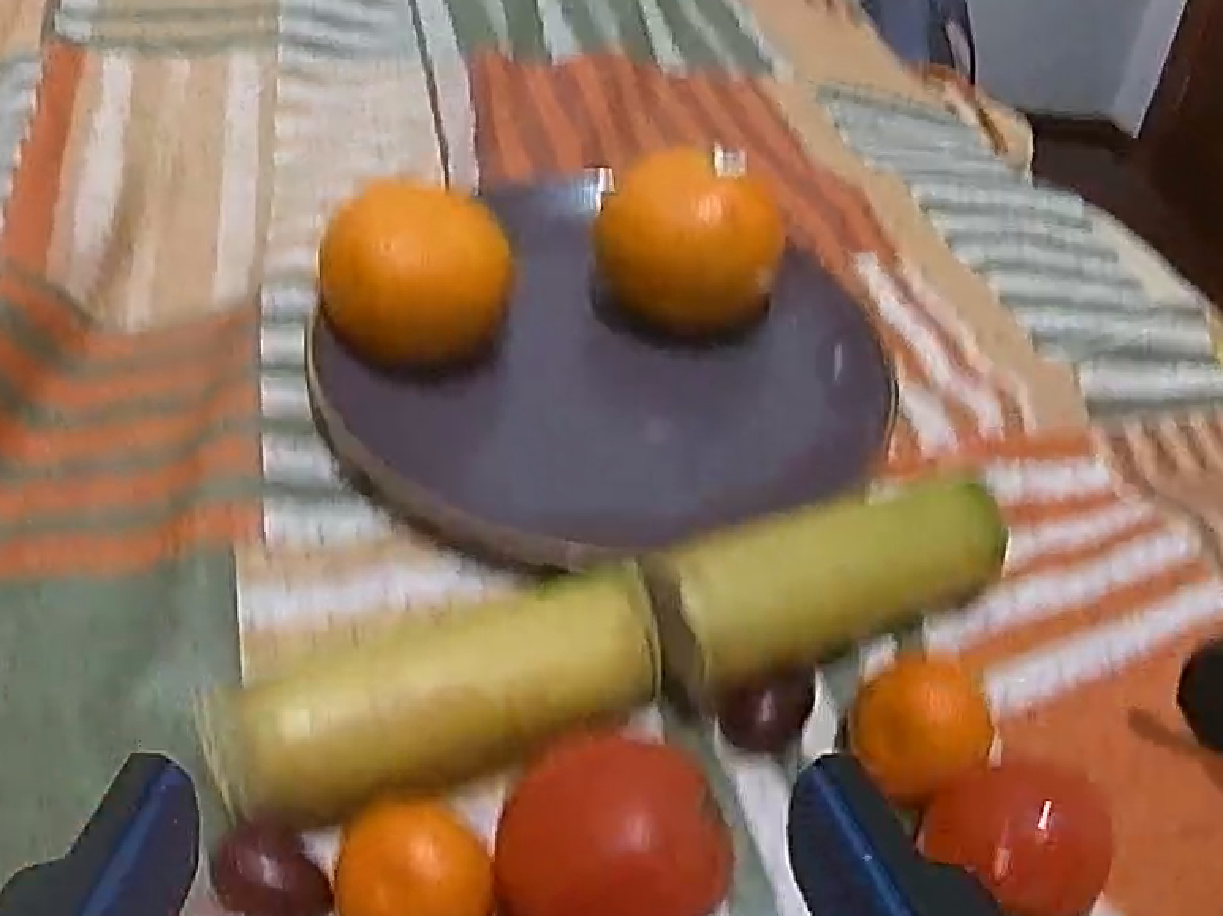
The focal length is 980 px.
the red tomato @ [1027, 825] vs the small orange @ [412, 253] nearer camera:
The red tomato.
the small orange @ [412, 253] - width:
2.4 in.
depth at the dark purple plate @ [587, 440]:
11.8 in.
